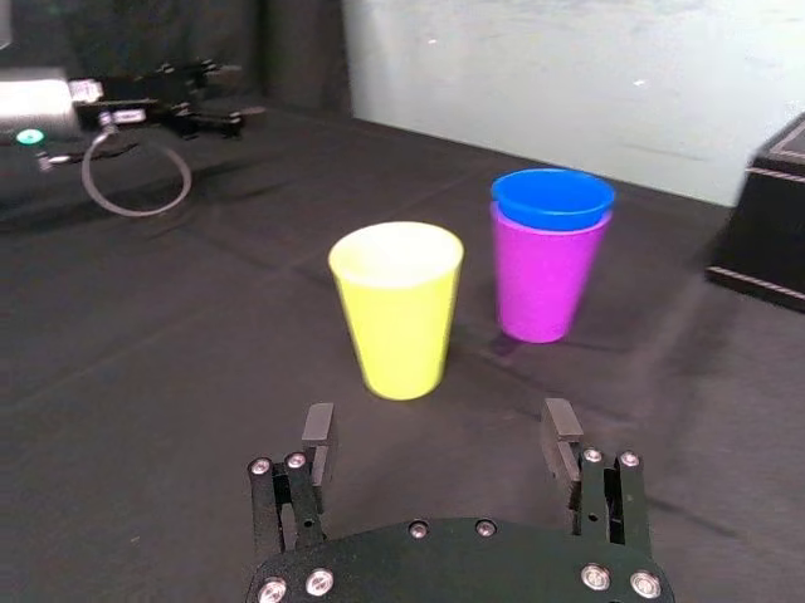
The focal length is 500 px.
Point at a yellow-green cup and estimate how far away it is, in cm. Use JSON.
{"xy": [399, 308], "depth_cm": 22.7}
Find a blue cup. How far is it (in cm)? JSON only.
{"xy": [554, 200], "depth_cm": 29.8}
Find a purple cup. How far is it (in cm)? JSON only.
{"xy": [544, 278], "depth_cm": 26.9}
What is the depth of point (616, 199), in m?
0.480
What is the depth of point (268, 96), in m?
0.955
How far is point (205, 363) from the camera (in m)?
0.304
